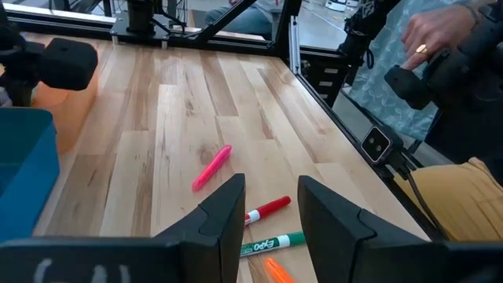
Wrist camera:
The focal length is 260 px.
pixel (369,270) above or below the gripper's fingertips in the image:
below
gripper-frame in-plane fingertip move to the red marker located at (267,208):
right 0.5 centimetres, down 10.9 centimetres
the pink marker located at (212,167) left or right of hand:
left
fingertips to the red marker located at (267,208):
18.1 centimetres
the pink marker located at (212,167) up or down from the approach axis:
down
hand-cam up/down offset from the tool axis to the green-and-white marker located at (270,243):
down 12.1 centimetres
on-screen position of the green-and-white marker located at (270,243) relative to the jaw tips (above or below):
below
